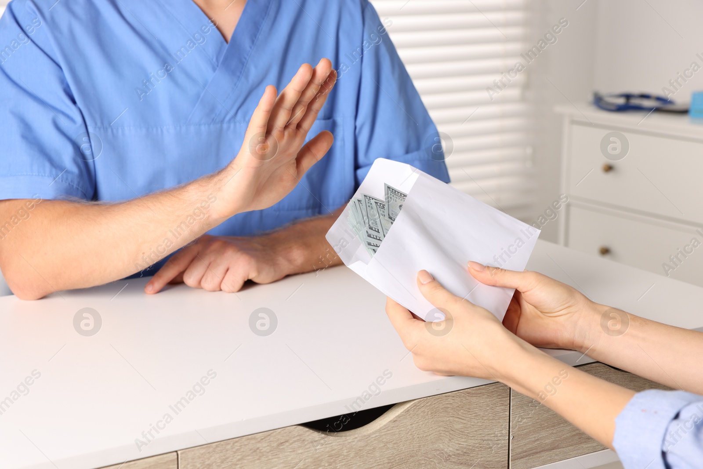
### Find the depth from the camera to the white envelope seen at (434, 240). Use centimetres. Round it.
Maybe 103 centimetres.

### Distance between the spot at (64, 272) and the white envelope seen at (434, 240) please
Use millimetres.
About 460 millimetres apart.

